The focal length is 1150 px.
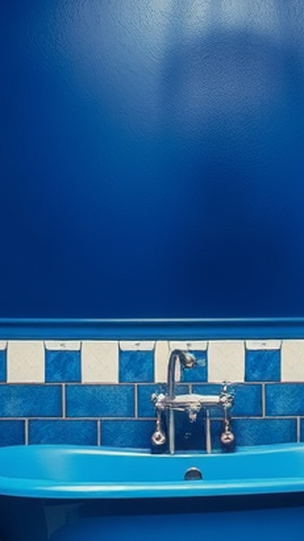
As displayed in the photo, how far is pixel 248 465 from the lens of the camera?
11.8ft

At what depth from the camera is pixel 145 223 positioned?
3.86m

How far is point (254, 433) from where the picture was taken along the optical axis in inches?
149

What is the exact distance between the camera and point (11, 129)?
3914 mm

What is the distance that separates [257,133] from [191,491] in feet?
4.57

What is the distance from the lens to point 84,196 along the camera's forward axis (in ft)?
12.7

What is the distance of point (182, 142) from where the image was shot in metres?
3.87

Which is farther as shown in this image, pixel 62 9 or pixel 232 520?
pixel 62 9

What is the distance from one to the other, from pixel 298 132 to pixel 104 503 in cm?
150

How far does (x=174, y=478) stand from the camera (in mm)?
3601

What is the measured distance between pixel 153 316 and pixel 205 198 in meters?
0.43

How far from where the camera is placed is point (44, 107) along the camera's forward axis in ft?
12.8

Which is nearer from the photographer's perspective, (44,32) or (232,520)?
(232,520)

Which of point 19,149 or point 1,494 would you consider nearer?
point 1,494

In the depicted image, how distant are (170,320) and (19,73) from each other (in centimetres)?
95

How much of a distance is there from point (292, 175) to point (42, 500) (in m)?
1.46

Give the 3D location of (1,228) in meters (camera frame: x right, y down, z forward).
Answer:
(-0.50, -0.14, 3.90)

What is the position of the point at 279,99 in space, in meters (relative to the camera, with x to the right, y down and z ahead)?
(0.42, -0.56, 3.87)

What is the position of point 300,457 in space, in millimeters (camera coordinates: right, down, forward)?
(474, 594, 3605)

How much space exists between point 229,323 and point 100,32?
1.04 m

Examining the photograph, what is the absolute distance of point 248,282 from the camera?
385 cm
